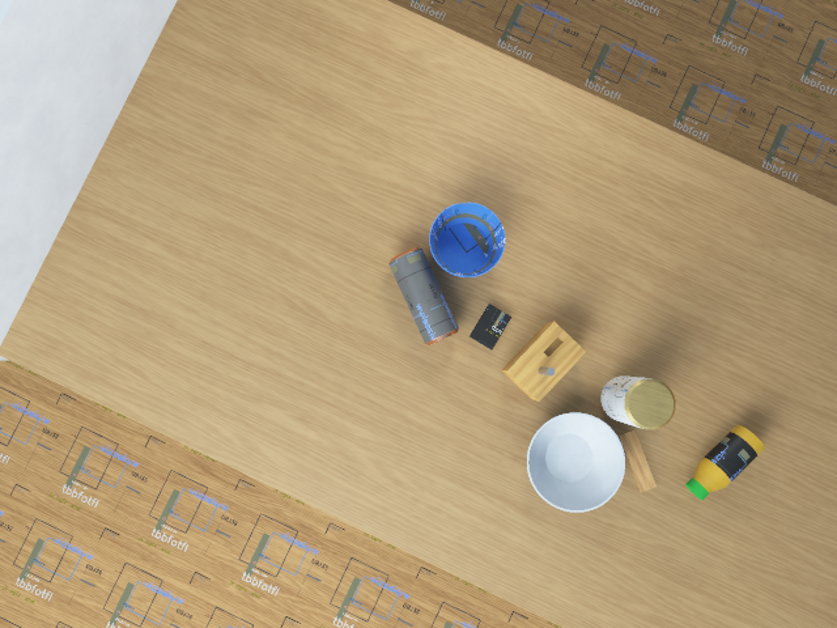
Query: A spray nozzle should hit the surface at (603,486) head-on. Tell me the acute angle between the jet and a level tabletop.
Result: roughly 36°
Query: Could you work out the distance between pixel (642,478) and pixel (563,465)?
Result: roughly 11.6cm
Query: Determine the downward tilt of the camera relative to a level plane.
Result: roughly 86°
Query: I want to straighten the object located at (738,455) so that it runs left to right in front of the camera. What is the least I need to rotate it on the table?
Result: roughly 43°
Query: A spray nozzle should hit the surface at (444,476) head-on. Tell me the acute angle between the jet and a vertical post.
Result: roughly 0°
